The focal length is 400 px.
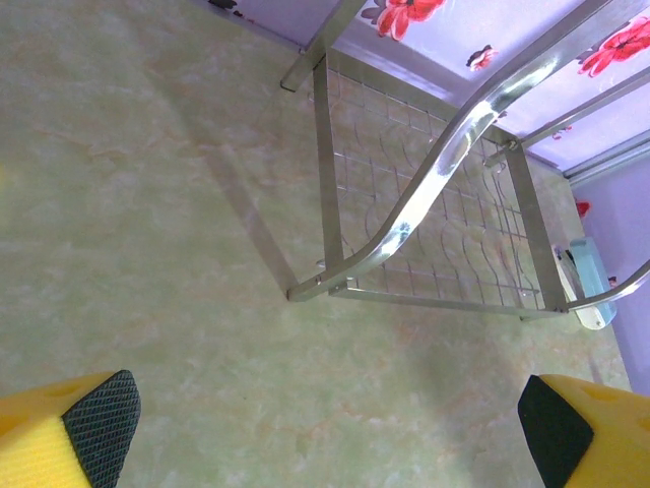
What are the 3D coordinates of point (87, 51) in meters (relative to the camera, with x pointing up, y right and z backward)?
(0.177, -0.219, -0.364)

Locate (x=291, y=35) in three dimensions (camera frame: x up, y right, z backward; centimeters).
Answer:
(28.4, -4.5, -54.0)

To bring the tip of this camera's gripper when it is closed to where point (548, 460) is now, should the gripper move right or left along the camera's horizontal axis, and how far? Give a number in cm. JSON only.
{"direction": "right", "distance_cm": 4.6}

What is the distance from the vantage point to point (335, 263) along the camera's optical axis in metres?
0.355

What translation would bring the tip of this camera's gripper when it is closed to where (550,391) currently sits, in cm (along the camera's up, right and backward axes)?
(-0.1, 4.6, 1.3)

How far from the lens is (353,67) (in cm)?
47.4

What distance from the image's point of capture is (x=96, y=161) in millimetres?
334

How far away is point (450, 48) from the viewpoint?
57.5 cm

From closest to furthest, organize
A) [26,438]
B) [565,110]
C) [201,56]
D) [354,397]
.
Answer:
[26,438], [354,397], [201,56], [565,110]

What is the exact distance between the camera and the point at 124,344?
0.298 m

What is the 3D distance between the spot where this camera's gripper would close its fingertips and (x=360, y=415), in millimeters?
322

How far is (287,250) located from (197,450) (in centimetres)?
19.3

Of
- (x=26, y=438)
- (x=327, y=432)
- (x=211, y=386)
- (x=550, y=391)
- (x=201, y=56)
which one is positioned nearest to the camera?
(x=26, y=438)

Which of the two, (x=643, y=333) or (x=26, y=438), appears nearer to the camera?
(x=26, y=438)

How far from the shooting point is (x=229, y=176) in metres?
0.399

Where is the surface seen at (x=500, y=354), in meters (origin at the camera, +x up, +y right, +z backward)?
(-0.148, 0.234, -0.530)

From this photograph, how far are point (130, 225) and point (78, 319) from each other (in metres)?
0.085

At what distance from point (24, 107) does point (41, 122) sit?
0.016 m

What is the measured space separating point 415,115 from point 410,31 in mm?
115

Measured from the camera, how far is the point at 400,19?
20.78 inches

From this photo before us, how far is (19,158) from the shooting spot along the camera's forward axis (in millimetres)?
304

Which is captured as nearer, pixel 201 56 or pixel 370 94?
pixel 201 56

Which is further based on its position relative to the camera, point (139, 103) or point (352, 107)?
point (352, 107)

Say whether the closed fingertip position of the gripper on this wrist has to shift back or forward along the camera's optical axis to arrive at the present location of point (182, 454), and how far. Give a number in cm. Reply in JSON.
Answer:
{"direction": "forward", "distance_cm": 19.9}

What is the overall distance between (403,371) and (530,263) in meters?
0.330

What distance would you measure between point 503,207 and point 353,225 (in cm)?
31.6

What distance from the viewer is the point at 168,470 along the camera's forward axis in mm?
286
